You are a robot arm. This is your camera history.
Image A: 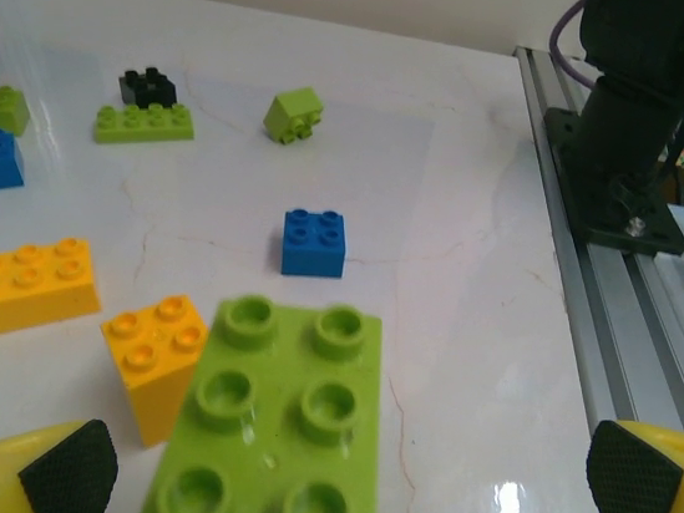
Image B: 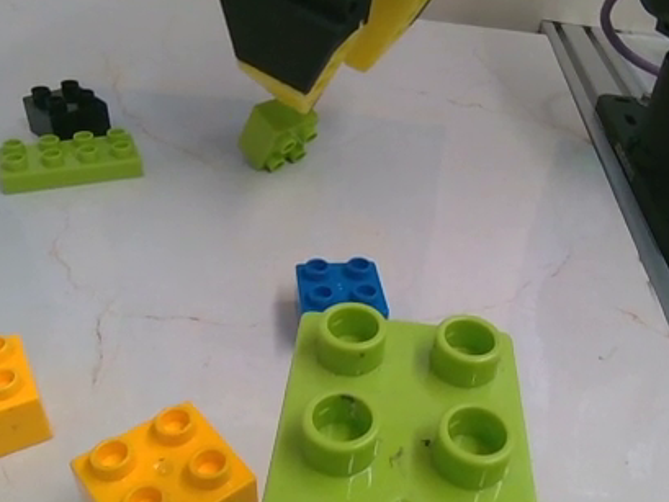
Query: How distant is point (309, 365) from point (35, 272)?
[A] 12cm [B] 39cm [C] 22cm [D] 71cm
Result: [C] 22cm
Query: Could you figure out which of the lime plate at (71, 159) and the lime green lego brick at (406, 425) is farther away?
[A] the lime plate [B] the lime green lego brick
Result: [A] the lime plate
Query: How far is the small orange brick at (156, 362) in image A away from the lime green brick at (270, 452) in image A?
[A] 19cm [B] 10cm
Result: [B] 10cm
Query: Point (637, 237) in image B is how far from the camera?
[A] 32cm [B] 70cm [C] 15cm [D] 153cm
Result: [A] 32cm
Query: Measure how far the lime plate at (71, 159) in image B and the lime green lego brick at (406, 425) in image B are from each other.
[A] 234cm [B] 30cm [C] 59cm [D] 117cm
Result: [B] 30cm
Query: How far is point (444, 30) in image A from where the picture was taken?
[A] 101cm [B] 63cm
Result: [B] 63cm
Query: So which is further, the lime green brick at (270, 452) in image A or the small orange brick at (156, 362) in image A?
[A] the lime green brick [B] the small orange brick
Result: [B] the small orange brick
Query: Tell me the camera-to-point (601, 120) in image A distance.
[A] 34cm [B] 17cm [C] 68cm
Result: [A] 34cm
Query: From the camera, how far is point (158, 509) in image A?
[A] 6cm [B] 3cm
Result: [A] 6cm
